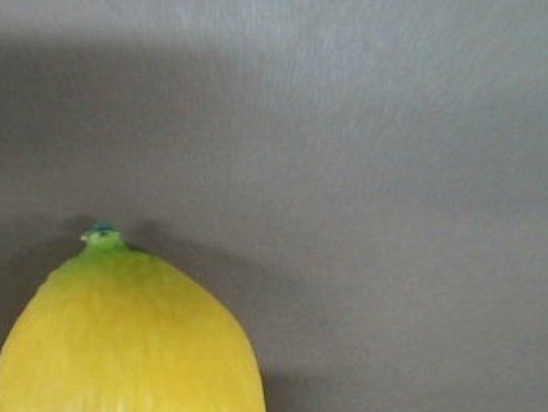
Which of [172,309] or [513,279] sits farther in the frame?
[513,279]

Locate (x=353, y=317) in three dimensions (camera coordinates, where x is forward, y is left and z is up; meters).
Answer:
(0.170, -0.021, -0.030)

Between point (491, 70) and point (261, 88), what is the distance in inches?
2.25

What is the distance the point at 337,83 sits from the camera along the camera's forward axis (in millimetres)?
154

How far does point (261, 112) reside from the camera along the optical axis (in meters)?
0.152

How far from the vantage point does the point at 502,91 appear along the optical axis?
0.163 metres

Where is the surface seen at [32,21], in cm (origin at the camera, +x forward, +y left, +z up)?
(13.7, 5.6, 4.3)

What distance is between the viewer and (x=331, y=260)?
16.5cm

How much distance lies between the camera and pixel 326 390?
0.173 meters

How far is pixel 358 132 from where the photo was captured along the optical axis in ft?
0.519

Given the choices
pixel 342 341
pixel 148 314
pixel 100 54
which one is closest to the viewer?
pixel 148 314

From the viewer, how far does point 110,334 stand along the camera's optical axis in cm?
11.5

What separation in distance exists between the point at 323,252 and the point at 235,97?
0.046 meters

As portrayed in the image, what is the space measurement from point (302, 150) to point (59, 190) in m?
0.061

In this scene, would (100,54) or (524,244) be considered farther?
(524,244)

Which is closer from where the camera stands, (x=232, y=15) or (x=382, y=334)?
(x=232, y=15)

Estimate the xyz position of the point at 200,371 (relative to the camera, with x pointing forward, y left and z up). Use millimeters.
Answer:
(118, 14, -32)

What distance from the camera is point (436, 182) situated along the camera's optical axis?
16.5 centimetres

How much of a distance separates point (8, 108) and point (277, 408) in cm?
10.7

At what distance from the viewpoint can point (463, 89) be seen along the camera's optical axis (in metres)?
0.161

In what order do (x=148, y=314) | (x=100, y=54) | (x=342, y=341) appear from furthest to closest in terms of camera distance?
1. (x=342, y=341)
2. (x=100, y=54)
3. (x=148, y=314)

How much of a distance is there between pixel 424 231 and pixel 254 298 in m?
0.048

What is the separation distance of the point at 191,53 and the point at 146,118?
1.9cm
